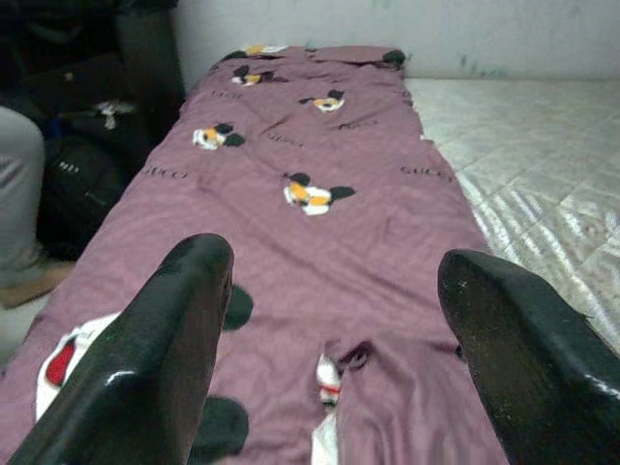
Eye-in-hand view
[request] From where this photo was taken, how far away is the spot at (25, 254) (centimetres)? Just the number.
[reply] 95.8
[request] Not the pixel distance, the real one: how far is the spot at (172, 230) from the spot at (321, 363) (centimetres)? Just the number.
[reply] 36.8
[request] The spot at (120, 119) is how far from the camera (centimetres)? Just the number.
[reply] 111.0
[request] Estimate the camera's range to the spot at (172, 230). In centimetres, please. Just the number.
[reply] 62.7
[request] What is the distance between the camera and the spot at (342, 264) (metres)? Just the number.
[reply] 0.548
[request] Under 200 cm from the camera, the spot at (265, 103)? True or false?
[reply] true
